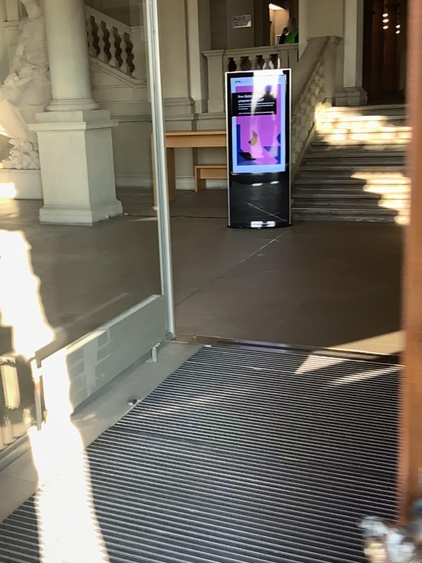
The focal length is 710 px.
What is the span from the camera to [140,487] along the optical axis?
287 centimetres

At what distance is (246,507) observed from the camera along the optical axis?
2.72 metres

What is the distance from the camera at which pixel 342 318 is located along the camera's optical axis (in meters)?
4.88

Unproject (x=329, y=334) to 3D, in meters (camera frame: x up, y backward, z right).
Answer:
(-0.34, -4.59, 0.76)

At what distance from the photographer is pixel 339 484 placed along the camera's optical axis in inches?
113

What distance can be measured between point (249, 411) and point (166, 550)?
1.18 meters

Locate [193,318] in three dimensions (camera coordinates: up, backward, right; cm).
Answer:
(-26, -497, -12)

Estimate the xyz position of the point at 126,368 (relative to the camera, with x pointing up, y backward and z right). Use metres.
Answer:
(-0.50, -4.07, -0.48)

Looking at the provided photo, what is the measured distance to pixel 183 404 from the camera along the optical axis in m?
3.66

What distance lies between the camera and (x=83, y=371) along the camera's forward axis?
142 inches

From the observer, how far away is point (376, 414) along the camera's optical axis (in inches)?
138

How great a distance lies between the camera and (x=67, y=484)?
289 cm

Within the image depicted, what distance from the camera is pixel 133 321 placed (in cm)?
401
